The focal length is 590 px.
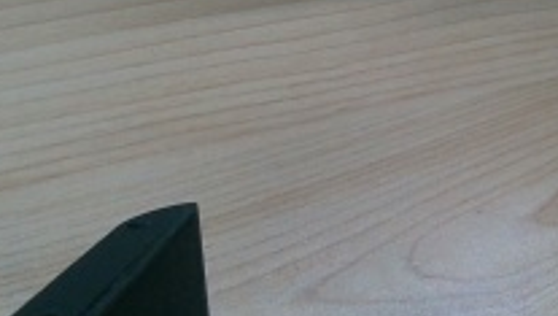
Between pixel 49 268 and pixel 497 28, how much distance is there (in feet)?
0.76

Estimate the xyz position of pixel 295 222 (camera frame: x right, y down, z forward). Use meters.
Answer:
(0.006, 0.024, 0.219)

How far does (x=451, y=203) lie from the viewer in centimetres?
22.7

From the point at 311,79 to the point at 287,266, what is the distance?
9.3cm

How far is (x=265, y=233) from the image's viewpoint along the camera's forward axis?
216 millimetres

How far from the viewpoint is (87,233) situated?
214mm

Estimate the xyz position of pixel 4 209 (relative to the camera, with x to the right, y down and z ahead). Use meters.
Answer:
(-0.093, 0.018, 0.219)

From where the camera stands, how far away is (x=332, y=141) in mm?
244

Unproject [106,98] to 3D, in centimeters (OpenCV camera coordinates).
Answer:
(-6.8, -2.3, 25.3)

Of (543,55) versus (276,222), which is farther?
(543,55)

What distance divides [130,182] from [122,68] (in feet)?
0.20

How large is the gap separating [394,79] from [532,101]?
0.219ft

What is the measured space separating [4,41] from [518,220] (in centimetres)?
22.6

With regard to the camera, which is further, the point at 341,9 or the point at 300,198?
the point at 341,9

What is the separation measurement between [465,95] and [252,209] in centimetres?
11.5

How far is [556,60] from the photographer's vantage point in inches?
11.07

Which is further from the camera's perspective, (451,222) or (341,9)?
(341,9)

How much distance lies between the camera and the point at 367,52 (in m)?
0.28

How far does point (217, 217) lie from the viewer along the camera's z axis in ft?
0.72

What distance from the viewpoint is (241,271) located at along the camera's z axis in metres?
0.21

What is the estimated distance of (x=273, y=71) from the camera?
0.27 metres
